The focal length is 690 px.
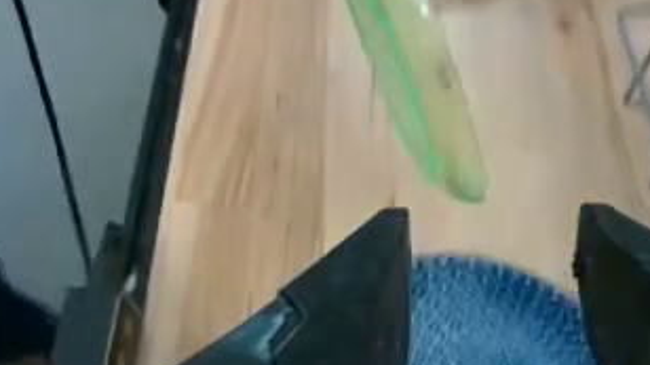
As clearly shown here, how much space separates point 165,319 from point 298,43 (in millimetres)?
216

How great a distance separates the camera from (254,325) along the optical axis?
0.232 feet

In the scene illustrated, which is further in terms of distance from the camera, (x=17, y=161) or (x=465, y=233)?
(x=17, y=161)

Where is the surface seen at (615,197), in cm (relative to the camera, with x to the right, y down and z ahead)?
(19.4, 1.1, 43.6)

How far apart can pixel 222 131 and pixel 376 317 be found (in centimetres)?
38.6

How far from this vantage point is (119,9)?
1.529 metres

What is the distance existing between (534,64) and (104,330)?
341 mm

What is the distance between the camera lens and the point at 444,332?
37.6 cm

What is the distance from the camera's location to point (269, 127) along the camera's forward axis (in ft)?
1.505

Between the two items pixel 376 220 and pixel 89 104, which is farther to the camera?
pixel 89 104

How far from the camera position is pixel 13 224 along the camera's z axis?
4.282 feet

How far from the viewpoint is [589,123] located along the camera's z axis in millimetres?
467

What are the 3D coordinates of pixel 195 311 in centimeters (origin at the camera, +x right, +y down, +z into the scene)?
(-6.8, 6.9, 39.3)

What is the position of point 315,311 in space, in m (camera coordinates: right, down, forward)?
(-0.001, 0.013, 0.072)

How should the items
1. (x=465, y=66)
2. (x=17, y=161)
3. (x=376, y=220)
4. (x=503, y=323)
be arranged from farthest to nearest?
1. (x=17, y=161)
2. (x=465, y=66)
3. (x=503, y=323)
4. (x=376, y=220)

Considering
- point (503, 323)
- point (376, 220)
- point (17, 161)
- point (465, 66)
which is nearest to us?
point (376, 220)

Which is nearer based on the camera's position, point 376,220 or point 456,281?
point 376,220

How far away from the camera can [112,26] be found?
1502 millimetres

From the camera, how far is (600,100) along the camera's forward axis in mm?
480

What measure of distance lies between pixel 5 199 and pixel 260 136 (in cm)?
101.7

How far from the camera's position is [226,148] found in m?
0.450

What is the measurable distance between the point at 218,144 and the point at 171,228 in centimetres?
6.3

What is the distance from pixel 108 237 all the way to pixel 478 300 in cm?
19.9
